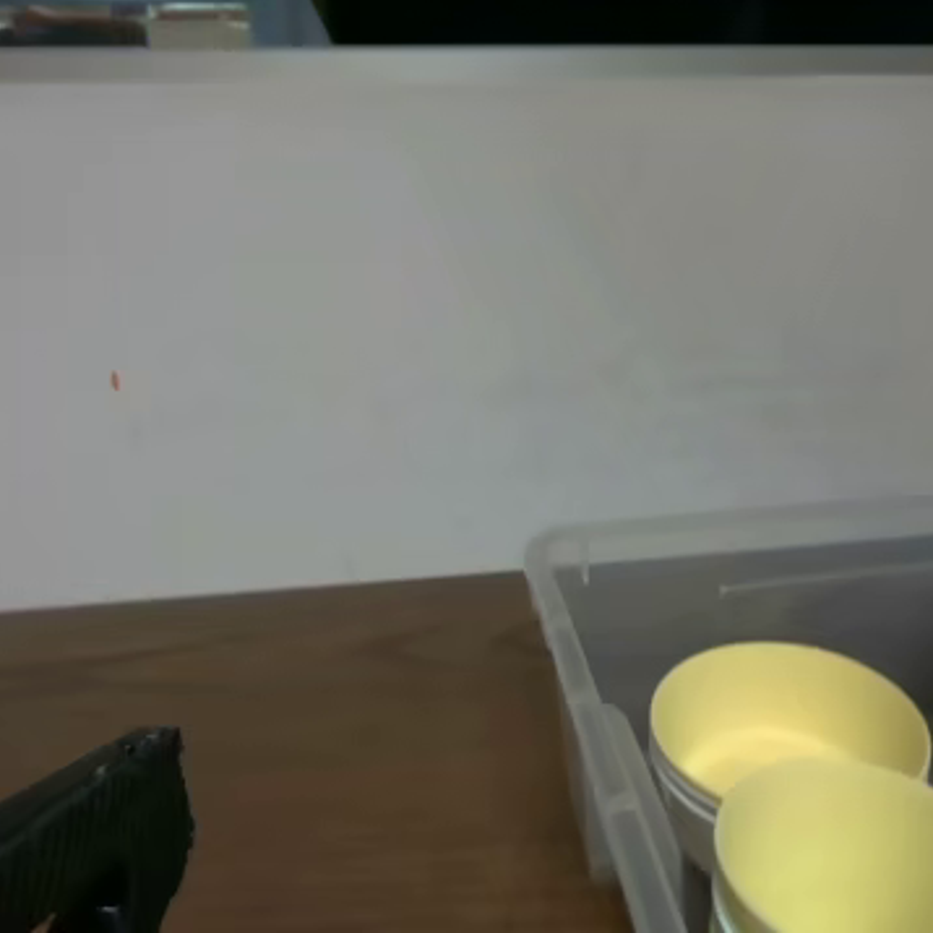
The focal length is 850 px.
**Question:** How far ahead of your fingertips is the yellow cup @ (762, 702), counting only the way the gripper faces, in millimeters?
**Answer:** 254 mm

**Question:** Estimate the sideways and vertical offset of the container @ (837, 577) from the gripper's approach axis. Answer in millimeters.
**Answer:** right: 137 mm, down: 174 mm

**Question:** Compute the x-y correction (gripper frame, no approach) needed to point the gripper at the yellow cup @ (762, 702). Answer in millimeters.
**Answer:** right: 93 mm, down: 216 mm

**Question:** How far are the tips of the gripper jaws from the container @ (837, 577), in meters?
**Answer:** 0.375 m

